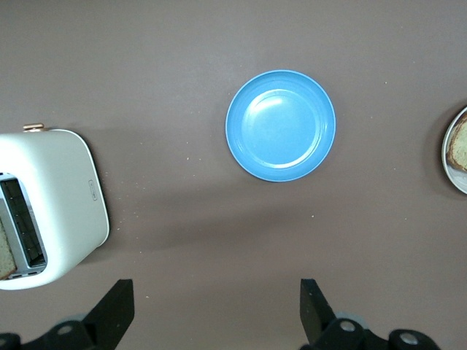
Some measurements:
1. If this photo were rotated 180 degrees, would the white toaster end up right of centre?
yes
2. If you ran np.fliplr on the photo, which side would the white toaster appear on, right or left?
right
